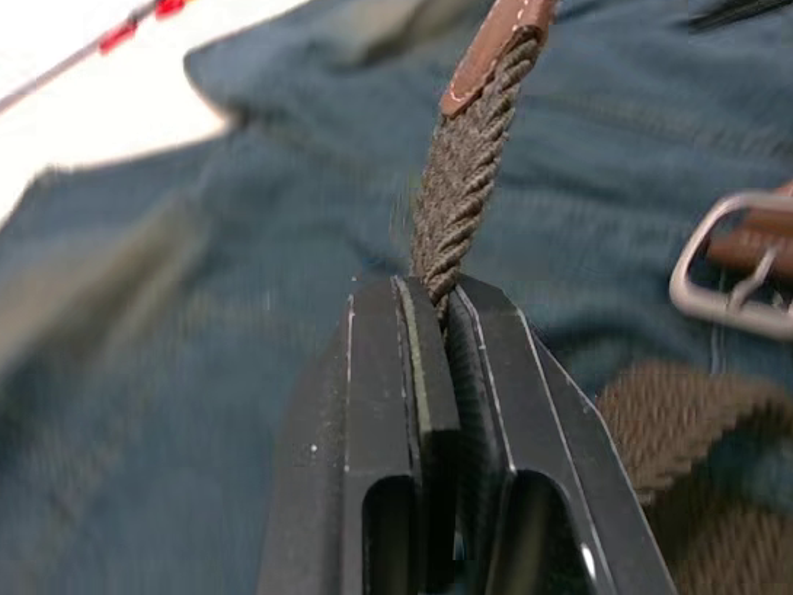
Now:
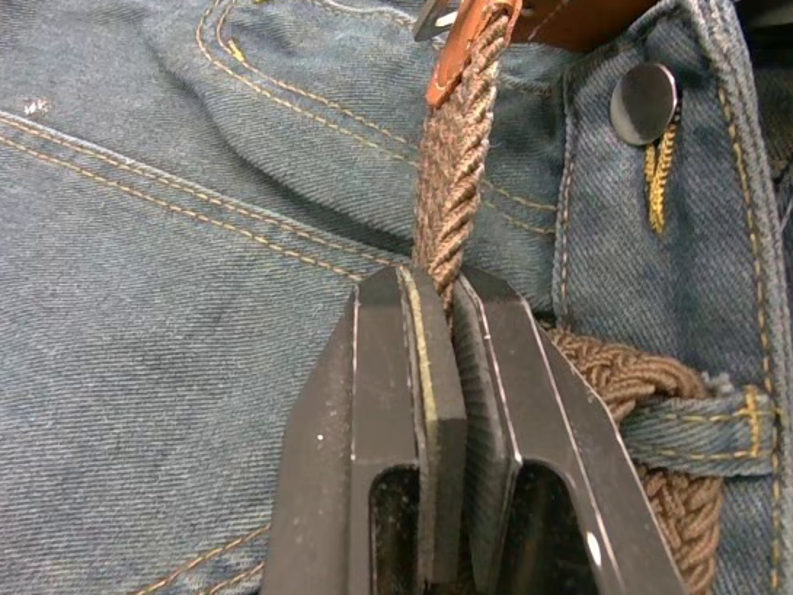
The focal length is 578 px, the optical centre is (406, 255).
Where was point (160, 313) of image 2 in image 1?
hidden
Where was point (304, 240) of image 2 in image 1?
hidden
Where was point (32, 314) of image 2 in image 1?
hidden
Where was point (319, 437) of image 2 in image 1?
on the gripper
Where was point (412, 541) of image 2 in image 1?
on the gripper
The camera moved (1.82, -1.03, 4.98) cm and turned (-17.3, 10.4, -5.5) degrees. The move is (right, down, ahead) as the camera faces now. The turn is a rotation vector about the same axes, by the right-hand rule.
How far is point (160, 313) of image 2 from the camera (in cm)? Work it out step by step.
Same point in image 1: hidden, so can't triangulate
Depth by eye ≈ 13.2 cm
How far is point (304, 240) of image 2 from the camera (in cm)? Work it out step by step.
Same point in image 1: hidden, so can't triangulate
Depth by eye ≈ 13.9 cm
